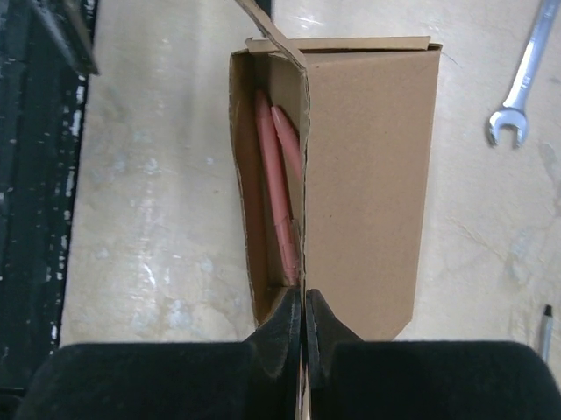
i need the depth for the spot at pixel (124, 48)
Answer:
Maybe 29.9 centimeters.
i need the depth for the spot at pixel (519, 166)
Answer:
Maybe 30.0 centimeters.
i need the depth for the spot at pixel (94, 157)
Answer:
Maybe 30.0 centimeters.
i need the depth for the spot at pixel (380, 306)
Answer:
Maybe 22.3 centimeters.
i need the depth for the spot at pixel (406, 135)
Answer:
Maybe 19.3 centimeters.
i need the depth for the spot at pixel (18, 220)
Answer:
Maybe 29.6 centimeters.
